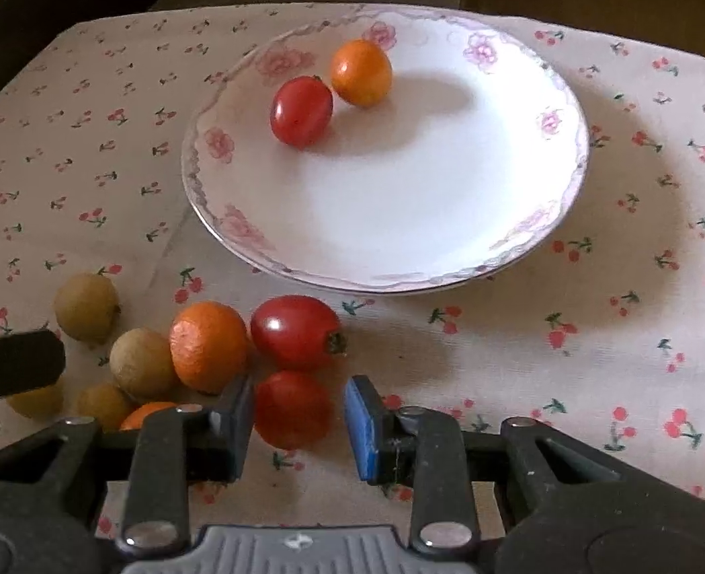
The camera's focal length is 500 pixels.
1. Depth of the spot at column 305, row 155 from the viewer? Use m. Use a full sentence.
Seen from the camera, the spot at column 305, row 155 lies at a depth of 0.246 metres.
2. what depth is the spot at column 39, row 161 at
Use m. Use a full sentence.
The depth of the spot at column 39, row 161 is 0.279 metres.
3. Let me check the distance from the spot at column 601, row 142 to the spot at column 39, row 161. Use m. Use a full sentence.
Taking depth into account, the spot at column 601, row 142 and the spot at column 39, row 161 are 0.344 metres apart.
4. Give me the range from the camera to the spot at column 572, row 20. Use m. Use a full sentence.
Looking through the camera, the spot at column 572, row 20 is about 0.728 metres away.
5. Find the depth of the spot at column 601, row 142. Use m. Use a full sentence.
Measured from the camera, the spot at column 601, row 142 is 0.238 metres away.
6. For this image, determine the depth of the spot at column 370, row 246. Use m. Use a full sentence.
Relative to the camera, the spot at column 370, row 246 sits at a depth of 0.214 metres.
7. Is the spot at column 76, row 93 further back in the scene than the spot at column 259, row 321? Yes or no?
Yes.
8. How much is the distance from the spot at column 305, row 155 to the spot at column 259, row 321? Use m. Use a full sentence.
The 3D distance between the spot at column 305, row 155 and the spot at column 259, row 321 comes to 0.101 metres.
